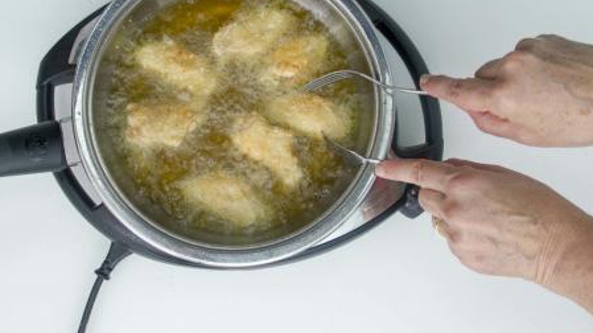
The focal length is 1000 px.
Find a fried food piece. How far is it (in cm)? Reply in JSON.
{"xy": [225, 198], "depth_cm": 82.0}
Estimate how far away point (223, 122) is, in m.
0.839
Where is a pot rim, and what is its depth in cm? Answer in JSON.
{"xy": [102, 172], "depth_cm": 78.9}
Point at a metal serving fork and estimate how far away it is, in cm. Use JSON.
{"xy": [351, 74], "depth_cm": 82.2}
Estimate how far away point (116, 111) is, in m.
0.834
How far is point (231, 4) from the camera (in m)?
0.859
